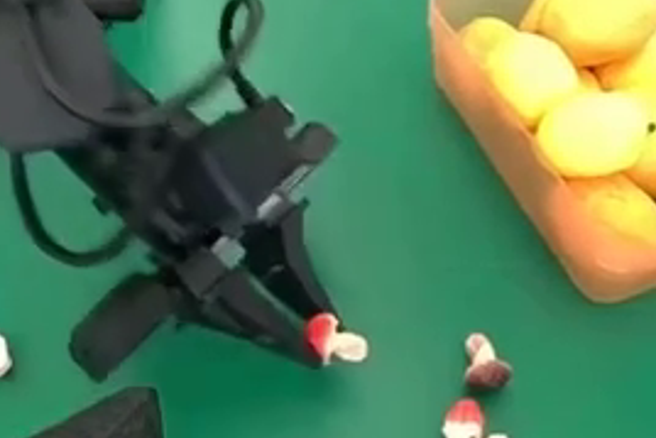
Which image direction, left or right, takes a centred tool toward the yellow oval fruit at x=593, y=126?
Right.
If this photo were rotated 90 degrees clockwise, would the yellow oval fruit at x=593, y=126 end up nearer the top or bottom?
Bottom.
